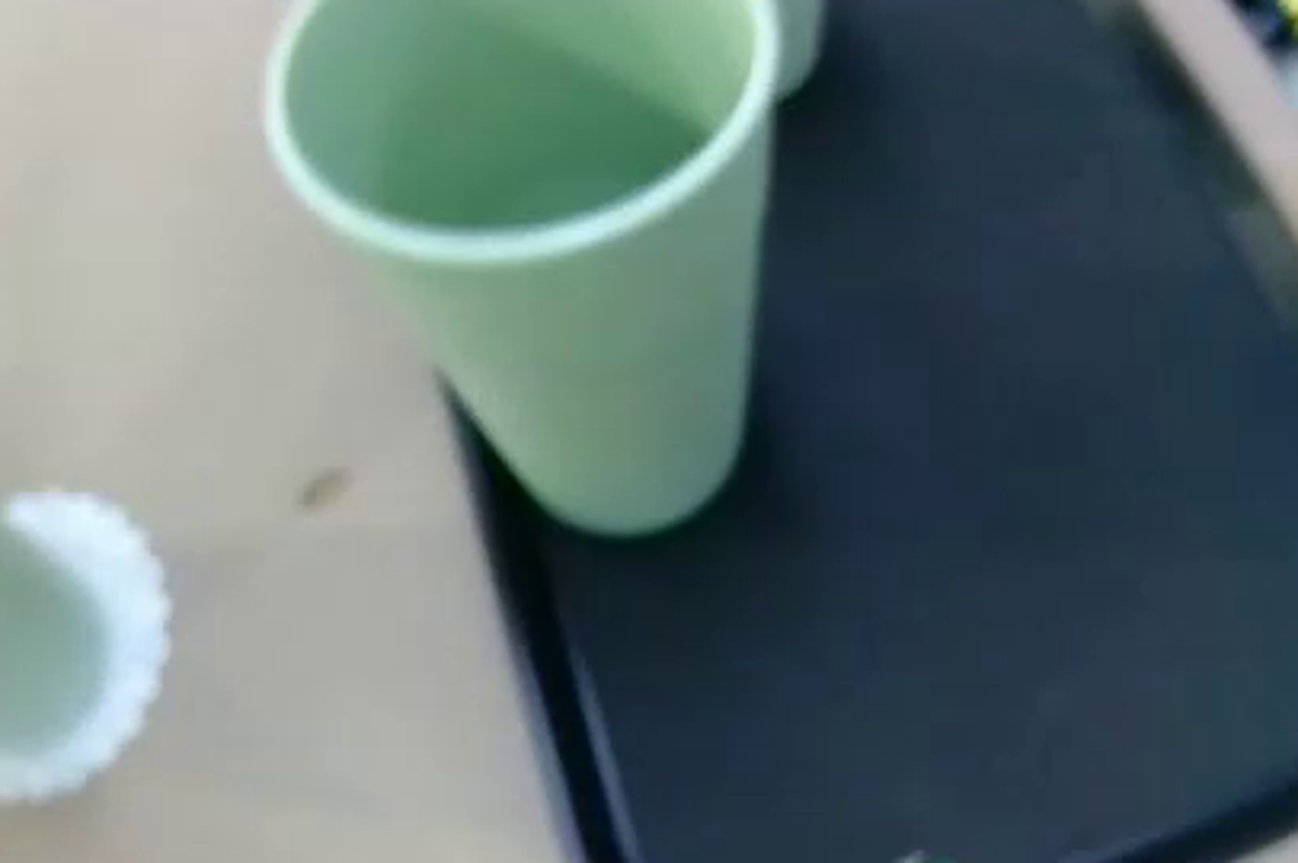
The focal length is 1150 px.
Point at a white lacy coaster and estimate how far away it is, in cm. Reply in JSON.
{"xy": [81, 532], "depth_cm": 36.1}
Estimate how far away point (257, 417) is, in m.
0.36
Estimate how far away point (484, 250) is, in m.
0.17
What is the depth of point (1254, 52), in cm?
32.5
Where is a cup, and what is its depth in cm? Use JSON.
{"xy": [522, 87], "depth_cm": 24.3}
